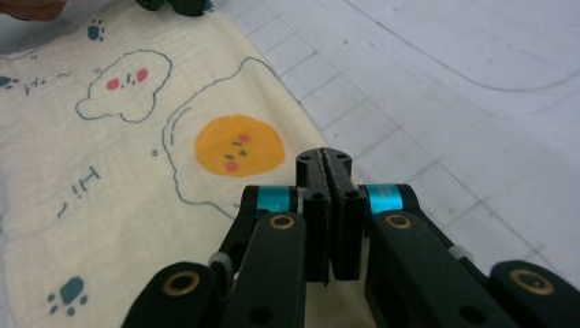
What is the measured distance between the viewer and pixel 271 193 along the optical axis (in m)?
0.080

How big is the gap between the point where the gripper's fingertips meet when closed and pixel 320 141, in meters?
0.020

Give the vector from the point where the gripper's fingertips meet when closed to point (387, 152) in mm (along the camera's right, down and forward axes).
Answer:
(29, -11, 2)

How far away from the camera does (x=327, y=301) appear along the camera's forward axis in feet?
0.270

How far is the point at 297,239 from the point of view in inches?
2.44

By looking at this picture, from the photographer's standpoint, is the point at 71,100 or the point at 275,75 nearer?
the point at 275,75

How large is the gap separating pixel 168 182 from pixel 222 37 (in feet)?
0.293

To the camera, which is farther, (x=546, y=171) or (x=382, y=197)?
(x=546, y=171)

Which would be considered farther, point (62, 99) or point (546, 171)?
point (62, 99)

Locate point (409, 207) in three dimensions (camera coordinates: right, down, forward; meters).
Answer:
(0.031, 0.011, 0.076)

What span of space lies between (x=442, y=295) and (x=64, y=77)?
9.13 inches

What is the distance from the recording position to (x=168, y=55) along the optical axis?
0.174 metres

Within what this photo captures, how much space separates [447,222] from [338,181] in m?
0.046

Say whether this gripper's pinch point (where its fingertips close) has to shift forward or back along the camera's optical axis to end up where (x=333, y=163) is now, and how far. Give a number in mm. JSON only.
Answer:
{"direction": "back", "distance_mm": 24}

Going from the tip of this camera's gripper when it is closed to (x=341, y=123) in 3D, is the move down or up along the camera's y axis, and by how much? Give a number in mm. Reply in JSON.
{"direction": "up", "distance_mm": 23}

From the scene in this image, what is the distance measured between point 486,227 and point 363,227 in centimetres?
4.9

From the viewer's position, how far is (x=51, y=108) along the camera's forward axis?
177 millimetres

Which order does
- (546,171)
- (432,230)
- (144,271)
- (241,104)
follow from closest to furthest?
(432,230)
(546,171)
(144,271)
(241,104)

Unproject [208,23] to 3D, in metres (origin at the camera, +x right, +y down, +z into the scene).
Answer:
(-0.049, -0.084, 0.178)

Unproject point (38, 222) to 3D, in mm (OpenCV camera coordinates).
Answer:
(-123, 29, 145)

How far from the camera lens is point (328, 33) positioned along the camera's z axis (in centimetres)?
15.0

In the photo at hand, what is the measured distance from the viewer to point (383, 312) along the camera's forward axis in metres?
0.067

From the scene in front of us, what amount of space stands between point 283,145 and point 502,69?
0.093m

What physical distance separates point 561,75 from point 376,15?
0.080m

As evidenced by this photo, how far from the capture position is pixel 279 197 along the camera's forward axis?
7.9cm

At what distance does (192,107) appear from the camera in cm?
15.1

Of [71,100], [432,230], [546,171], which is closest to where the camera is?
[432,230]
